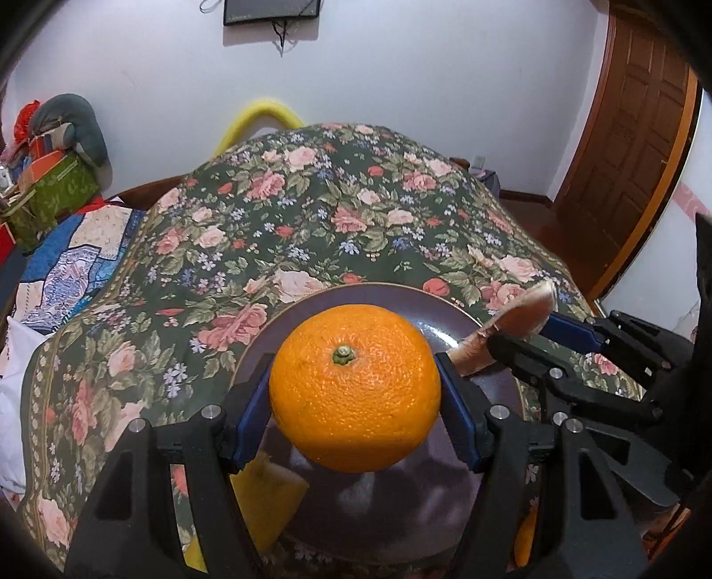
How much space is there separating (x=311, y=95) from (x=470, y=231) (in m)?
1.117

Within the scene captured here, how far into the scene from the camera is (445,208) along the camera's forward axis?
37.1 centimetres

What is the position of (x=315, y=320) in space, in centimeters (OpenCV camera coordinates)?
(-1.6, 1.3, 10.7)

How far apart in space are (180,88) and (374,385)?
1.414 meters

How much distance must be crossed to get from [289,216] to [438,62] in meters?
1.296

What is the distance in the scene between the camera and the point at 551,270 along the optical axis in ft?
1.000

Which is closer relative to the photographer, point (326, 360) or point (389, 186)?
point (326, 360)

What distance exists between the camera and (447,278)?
267mm

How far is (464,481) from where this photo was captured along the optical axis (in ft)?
0.427

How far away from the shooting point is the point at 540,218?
5.505 feet

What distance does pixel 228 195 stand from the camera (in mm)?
392

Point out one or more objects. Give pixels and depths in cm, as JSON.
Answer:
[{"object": "large orange", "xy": [355, 386], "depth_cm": 8.3}]

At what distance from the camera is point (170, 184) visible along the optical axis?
1.944 ft

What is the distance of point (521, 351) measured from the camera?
4.71 inches

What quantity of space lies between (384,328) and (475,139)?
171.4 cm

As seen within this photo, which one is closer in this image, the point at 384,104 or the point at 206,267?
the point at 206,267

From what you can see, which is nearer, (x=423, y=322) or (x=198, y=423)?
(x=198, y=423)

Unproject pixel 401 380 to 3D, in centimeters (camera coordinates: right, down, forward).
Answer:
(1.5, 3.1, 8.6)
